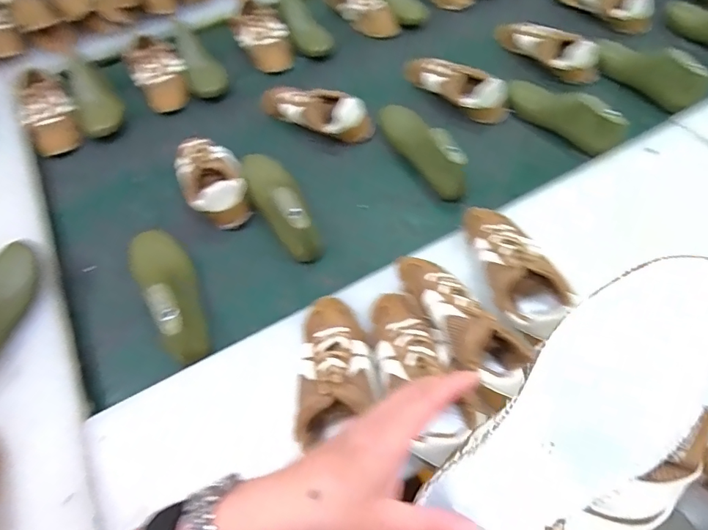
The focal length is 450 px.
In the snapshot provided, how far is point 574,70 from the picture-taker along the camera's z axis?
0.909m

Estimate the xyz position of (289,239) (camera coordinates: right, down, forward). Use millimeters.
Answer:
(-97, -39, 670)

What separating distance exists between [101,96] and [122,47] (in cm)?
16.3

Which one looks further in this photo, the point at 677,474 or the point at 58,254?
the point at 58,254

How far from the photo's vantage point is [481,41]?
3.471 ft

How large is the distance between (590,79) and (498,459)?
90.2 cm

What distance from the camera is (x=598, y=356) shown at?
258 mm

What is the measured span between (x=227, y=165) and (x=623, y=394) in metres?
0.698

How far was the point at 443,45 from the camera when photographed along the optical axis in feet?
3.488

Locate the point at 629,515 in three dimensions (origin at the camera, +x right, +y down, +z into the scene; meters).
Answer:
(0.143, 0.130, 0.233)

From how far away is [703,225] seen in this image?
0.672m

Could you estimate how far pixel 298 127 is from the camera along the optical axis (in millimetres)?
879

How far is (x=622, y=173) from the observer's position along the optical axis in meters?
0.730

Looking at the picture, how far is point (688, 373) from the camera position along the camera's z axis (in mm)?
230

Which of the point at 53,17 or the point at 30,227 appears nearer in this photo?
the point at 30,227

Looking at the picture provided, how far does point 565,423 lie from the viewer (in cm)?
25.8

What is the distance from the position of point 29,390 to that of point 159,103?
0.616 meters

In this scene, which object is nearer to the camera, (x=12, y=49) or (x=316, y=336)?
(x=316, y=336)

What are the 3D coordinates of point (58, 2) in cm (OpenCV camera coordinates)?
(-66.4, -59.0, 101.1)

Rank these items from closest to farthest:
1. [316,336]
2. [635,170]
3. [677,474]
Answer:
[677,474] → [316,336] → [635,170]

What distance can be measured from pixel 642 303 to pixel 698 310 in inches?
1.01

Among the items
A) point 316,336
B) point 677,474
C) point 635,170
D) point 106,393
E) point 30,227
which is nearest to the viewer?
point 677,474

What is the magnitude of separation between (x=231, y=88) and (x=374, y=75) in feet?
1.065
